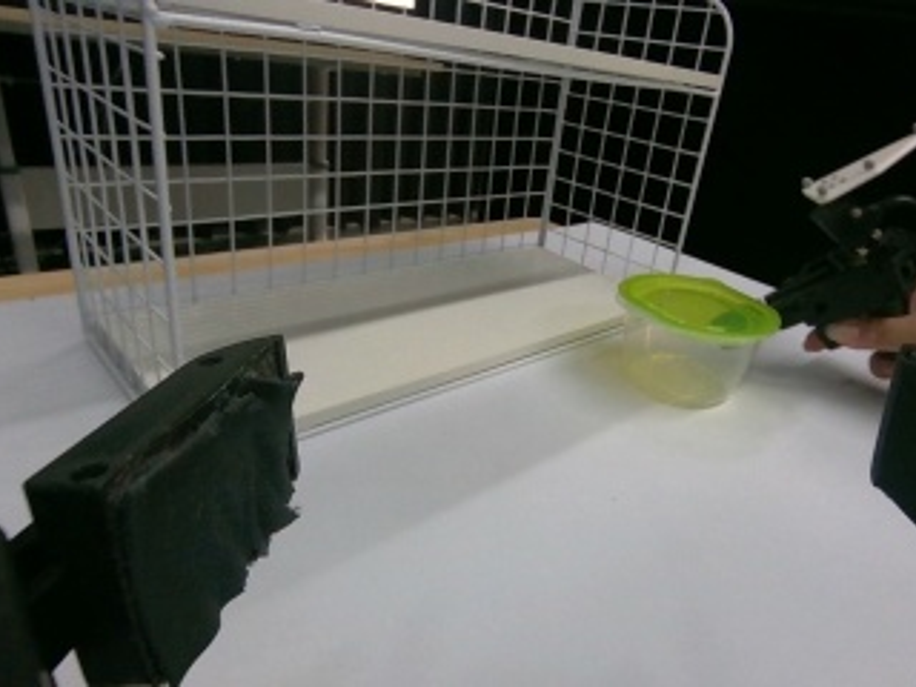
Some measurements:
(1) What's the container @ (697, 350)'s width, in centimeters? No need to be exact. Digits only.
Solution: 8
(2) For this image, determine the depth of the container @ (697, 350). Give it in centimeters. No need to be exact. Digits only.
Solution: 39
